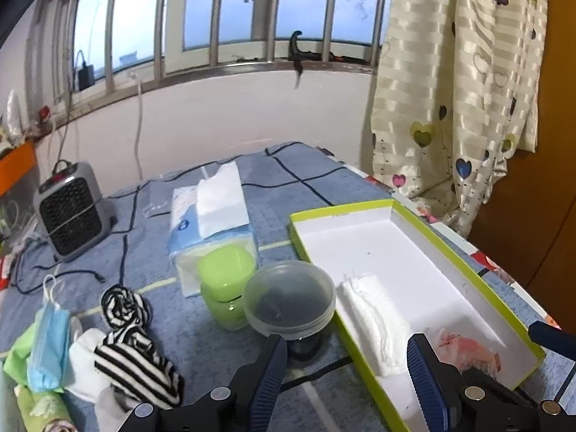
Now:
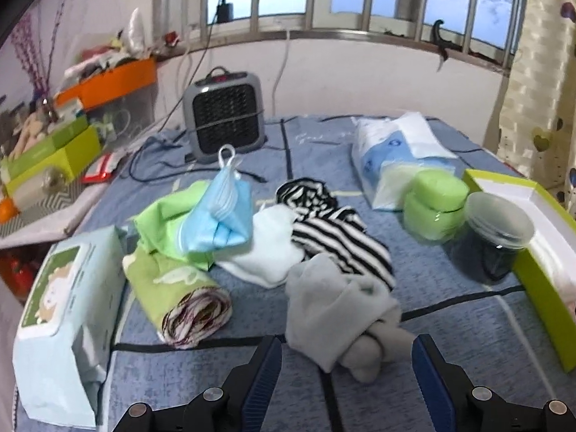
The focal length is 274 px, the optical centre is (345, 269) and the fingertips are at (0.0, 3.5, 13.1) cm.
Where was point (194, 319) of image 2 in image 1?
out of view
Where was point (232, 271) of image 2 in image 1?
[76, 394]
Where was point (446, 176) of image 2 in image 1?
[234, 253]
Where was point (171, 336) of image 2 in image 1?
out of view
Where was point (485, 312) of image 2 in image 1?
[284, 410]
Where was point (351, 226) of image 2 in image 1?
[134, 348]
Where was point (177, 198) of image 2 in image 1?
[22, 341]
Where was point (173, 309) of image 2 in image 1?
out of view
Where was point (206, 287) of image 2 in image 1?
[52, 421]
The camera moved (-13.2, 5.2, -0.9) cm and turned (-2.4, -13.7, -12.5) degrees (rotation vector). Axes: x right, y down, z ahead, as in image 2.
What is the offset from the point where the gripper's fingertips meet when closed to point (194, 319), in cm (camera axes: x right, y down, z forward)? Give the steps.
Same point in image 1: out of view, so can't triangulate
Estimated depth ≈ 15.0 cm
Right of the camera ≈ -9.4 cm
Down from the camera ≈ 3.2 cm
Offset = (right, down, depth) − fingertips = (-9.4, 3.2, 15.0) − (0.0, 3.5, 13.1) = (-9.4, -0.3, 1.9) cm
Would the fingertips close on that exact spot? no
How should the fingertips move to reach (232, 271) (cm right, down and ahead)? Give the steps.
Same point in image 1: (76, 394)
Lens distortion: too large to triangulate
Estimated depth ≈ 19.7 cm
Right of the camera ≈ -8.6 cm
Down from the camera ≈ 0.2 cm
Offset = (right, down, depth) − fingertips = (-8.6, 0.2, 19.7) − (0.0, 3.5, 13.1) = (-8.6, -3.3, 6.6) cm
Would the fingertips close on that exact spot? no
